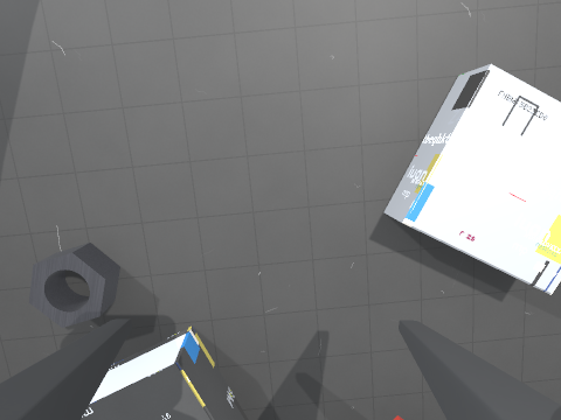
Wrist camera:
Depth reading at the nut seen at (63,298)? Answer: 16.5 cm
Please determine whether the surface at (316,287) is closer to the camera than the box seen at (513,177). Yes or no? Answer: no
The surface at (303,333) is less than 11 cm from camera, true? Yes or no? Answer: no
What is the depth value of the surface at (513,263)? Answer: 15.5 cm
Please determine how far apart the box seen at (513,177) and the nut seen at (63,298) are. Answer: 20.8 cm
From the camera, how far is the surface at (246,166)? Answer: 16.6 cm
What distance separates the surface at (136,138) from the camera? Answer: 16.2 cm
